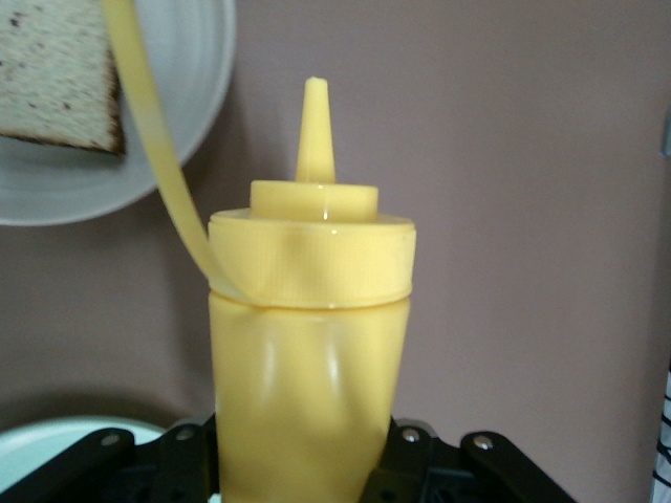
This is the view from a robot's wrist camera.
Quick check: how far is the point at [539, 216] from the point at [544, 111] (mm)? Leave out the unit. 76
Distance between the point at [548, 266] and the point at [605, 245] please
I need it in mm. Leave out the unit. 56
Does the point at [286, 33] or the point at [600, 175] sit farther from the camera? point at [600, 175]
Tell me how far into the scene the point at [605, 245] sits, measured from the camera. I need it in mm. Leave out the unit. 332
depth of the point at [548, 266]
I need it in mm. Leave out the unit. 322
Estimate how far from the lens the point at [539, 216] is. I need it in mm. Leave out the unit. 308
